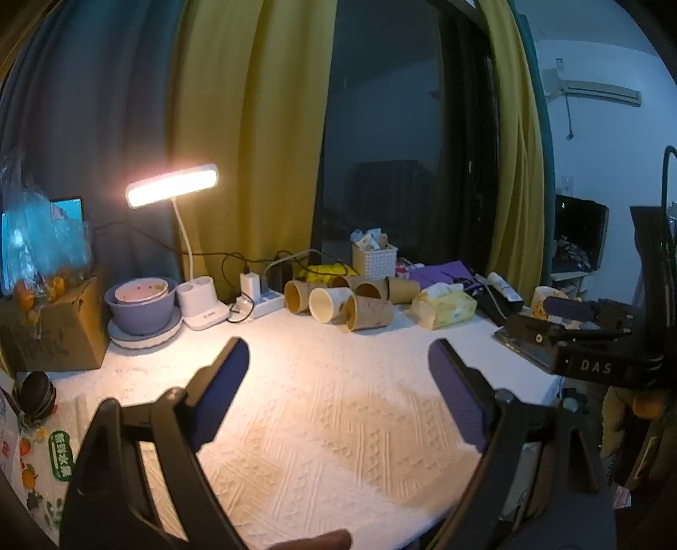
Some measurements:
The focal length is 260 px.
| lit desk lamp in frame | Yes |
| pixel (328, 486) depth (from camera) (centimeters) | 19.9 |
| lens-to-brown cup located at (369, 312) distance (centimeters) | 48.4 |
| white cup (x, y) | (329, 303) |
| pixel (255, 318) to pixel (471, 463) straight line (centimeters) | 48.2 |
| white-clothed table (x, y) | (322, 423) |
